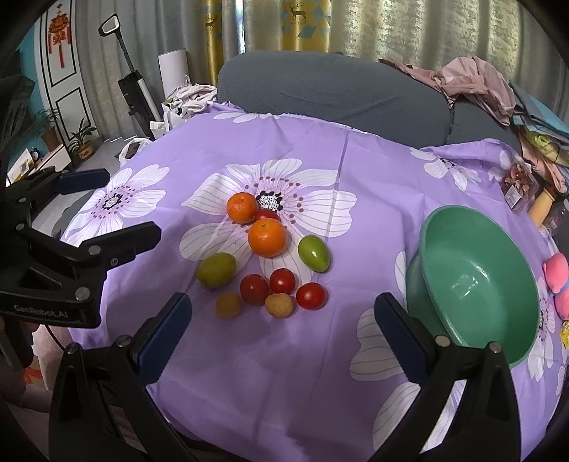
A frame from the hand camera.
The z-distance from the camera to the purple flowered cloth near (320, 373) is 15.9 centimeters.
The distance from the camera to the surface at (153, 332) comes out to 6.8 centimeters.
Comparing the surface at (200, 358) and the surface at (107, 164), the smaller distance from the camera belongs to the surface at (200, 358).
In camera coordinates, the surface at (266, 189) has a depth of 30.9 centimeters.
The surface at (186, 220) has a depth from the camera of 26.1 centimeters.
